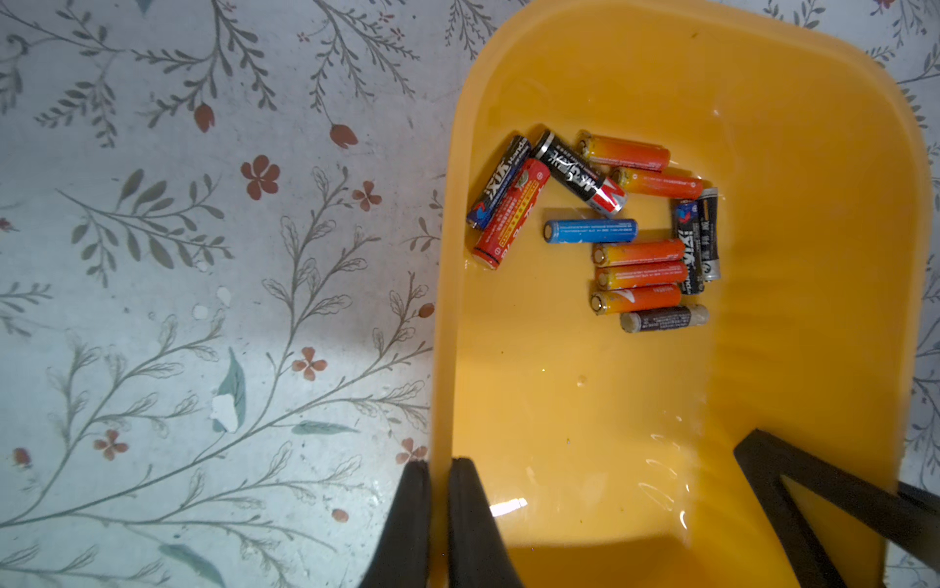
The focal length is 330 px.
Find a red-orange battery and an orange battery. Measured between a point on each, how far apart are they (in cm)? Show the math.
Red-orange battery: at (497, 237), depth ≈ 14.5 cm
Orange battery: at (654, 297), depth ≈ 16.0 cm
Gap in the image plane ≈ 8.3 cm
Depth gap = 16.0 - 14.5 = 1.5 cm
Distance = √(gap in the image plane² + depth gap²) = √(8.3² + 1.5²) = 8.4 cm
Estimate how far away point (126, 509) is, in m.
0.14
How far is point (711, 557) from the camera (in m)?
0.16
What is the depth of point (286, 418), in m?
0.15
